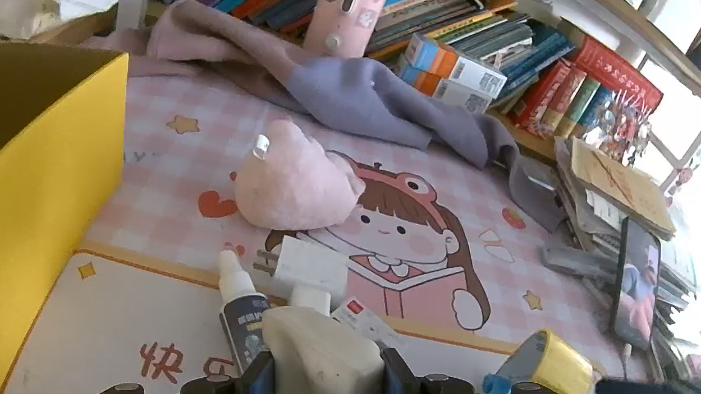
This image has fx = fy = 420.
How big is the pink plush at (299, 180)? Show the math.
Physical span ≈ 7.5 cm
Endpoints: (267, 228), (322, 148)
Span in the image = √((322 − 267)² + (228 − 148)²) = 97 px
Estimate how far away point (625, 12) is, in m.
0.401
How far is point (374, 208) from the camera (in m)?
0.408
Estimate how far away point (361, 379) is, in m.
0.121
